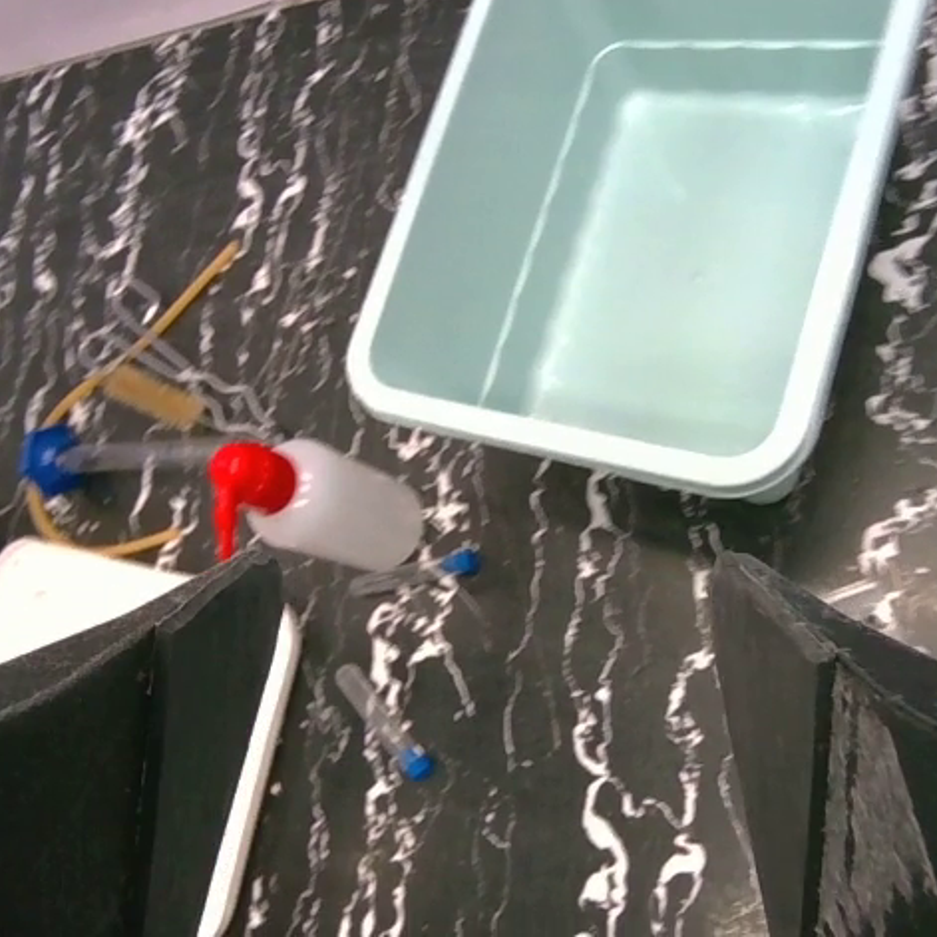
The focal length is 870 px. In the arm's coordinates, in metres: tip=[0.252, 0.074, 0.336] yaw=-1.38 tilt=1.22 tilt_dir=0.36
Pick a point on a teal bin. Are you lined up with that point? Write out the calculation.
Teal bin: at (611, 289)
Where the gripper would land, going straight down: (778, 682)
Gap right in the image ~ -0.077 m
Gap up in the image ~ 0.234 m
Image right, in the arm's axes = (cos(yaw), sin(yaw)) = (cos(-1.38), sin(-1.38)) = (0.190, -0.982)
Image up, in the arm's axes = (-sin(yaw), cos(yaw)) = (0.982, 0.190)
Move = gap right * image right + gap up * image up = -0.077 * (0.190, -0.982) + 0.234 * (0.982, 0.190) = (0.215, 0.120) m
Goal = tip + move = (0.252, 0.074) + (0.215, 0.120) = (0.467, 0.194) m
Length of the move = sqrt(0.215**2 + 0.120**2) = 0.246 m
Lined up (within 0.02 m)? 0.246 >= 0.02, so no
